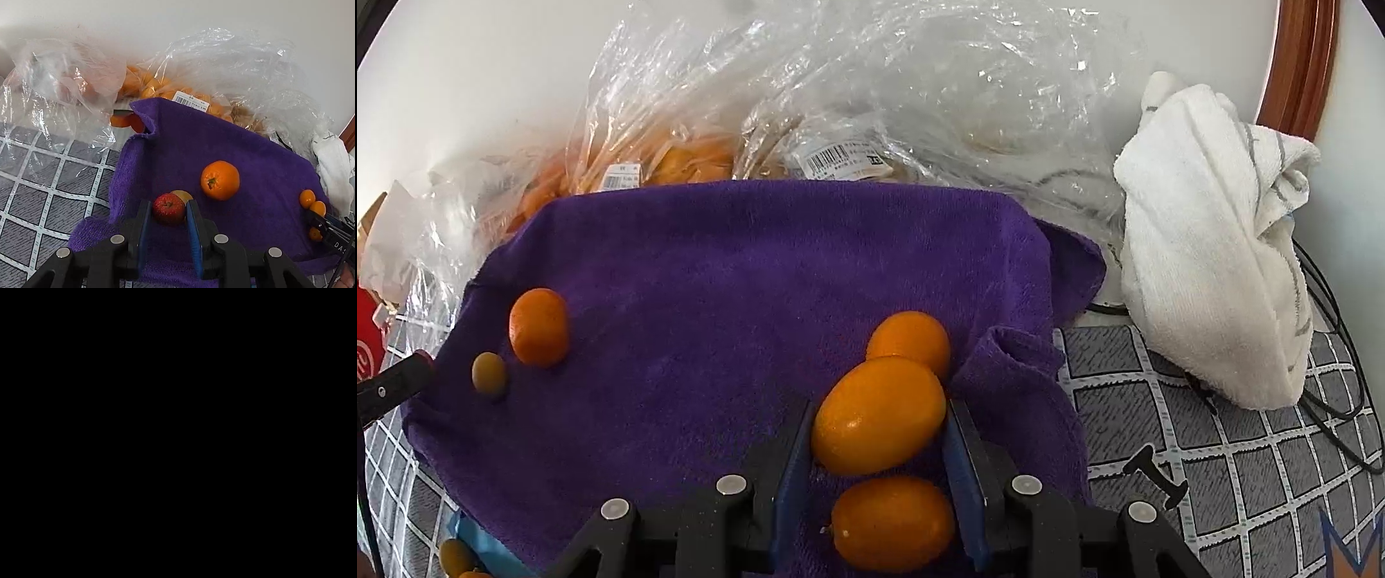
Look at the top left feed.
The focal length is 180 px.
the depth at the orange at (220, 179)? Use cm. 17.1
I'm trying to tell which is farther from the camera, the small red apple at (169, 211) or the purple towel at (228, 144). purple towel
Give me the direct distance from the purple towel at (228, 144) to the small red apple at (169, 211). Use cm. 18.3
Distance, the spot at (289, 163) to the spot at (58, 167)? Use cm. 35.6
